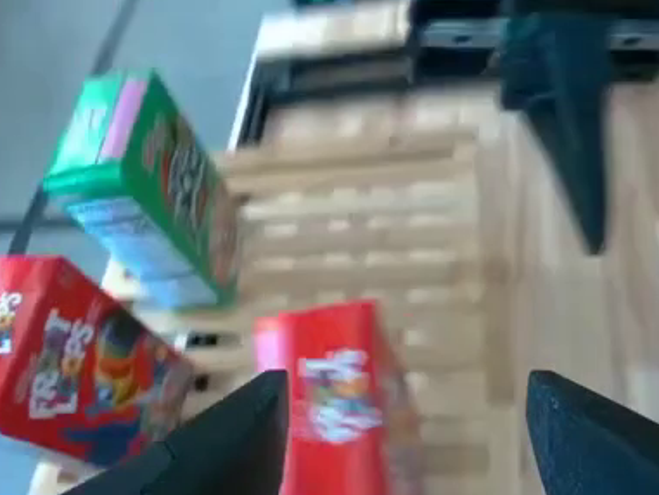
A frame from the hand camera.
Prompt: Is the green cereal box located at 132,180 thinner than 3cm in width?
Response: No

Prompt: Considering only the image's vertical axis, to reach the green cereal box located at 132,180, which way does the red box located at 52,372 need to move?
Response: up

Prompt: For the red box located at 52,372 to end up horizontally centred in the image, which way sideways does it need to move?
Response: right

